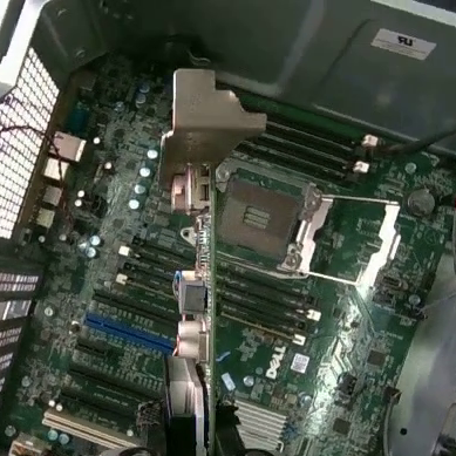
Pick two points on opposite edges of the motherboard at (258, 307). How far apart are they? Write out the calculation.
Actual size ≈ 30.1 cm
Edge pixels: (26, 242), (408, 350)
Apparent size = sqrt((408 - 26)^2 + (350 - 242)^2) = 397 px
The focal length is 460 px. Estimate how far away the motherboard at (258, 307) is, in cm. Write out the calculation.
Distance from the camera = focal length * actual size / apparent size = 460 * 30.1 / 397 = 34.9 cm
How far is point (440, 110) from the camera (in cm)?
29.4
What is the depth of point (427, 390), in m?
0.359
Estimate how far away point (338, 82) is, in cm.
30.5
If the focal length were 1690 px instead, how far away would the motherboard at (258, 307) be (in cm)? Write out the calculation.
Distance from the camera = focal length * actual size / apparent size = 1690 * 30.1 / 397 = 128.1 cm
